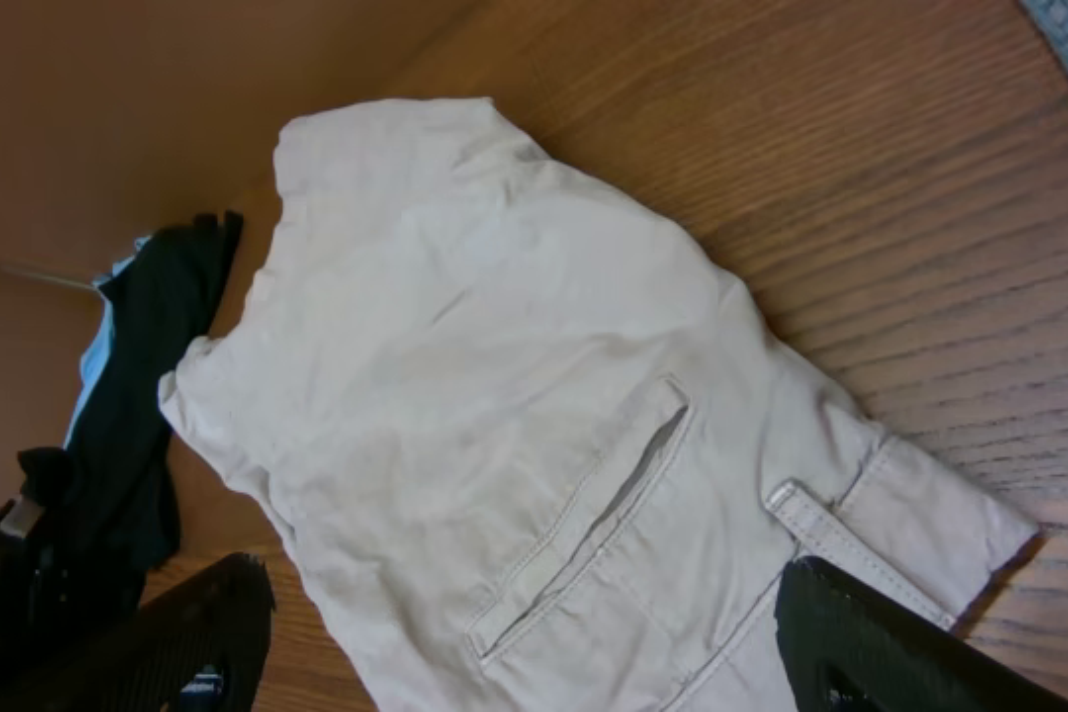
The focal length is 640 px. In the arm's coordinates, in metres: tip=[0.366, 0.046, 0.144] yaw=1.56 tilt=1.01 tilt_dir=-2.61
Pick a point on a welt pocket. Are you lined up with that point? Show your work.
Welt pocket: pixel (588, 523)
Where the gripper would land if lowered vertically: (828, 600)
Offset right in the picture ~ -0.077 m
Offset up in the picture ~ 0.028 m
Picture right, in the arm's axes = (cos(yaw), sin(yaw)) = (cos(1.56), sin(1.56)) = (0.011, 1.000)
Picture up, in the arm's axes = (-sin(yaw), cos(yaw)) = (-1.000, 0.011)
Move = offset right * picture right + offset up * picture up = -0.077 * (0.011, 1.000) + 0.028 * (-1.000, 0.011) = (-0.029, -0.077) m
Goal = tip + move = (0.366, 0.046) + (-0.029, -0.077) = (0.337, -0.031) m
Distance to move = sqrt((-0.029)**2 + (-0.077)**2) = 0.082 m
Lined up (within 0.02 m)? 0.082 >= 0.02, so no
